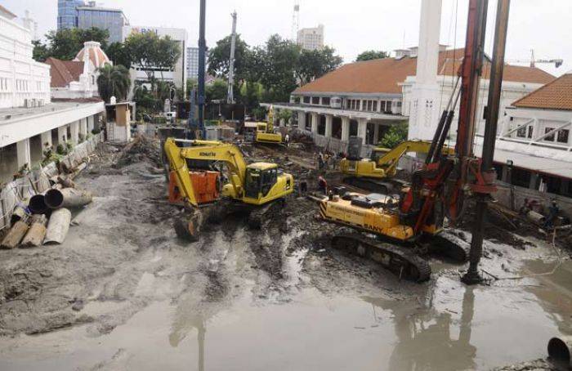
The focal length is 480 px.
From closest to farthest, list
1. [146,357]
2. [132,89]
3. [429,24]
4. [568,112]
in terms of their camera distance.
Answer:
[146,357] < [568,112] < [429,24] < [132,89]

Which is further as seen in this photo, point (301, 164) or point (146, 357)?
point (301, 164)

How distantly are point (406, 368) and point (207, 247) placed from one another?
7.39m

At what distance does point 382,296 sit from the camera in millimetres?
11875

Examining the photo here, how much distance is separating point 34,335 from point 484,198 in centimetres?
1043

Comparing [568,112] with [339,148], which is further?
[339,148]

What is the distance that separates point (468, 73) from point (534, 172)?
10.6 meters

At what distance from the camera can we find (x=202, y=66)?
1222 inches

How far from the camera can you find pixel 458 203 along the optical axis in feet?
41.1

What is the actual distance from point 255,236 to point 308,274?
130 inches

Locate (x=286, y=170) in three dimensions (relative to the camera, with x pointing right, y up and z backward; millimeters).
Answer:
(24, 880, -28125)

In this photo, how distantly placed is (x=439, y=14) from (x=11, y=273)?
25443mm

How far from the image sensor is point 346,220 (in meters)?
14.4

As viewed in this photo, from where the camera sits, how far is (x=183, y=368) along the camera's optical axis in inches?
333

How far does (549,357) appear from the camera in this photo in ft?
30.6

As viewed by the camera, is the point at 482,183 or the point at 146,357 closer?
the point at 146,357

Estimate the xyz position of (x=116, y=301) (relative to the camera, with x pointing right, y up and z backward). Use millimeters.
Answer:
(-3728, -2560, -10625)

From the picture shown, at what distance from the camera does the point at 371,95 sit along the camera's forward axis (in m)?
39.9

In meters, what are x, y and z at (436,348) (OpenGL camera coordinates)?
(3.05, -3.30, -9.78)

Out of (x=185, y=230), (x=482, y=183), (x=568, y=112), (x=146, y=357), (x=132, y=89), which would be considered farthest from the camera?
(x=132, y=89)

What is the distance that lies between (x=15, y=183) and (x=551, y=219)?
18.6 meters

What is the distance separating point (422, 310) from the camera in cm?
1130

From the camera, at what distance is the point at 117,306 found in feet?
34.2
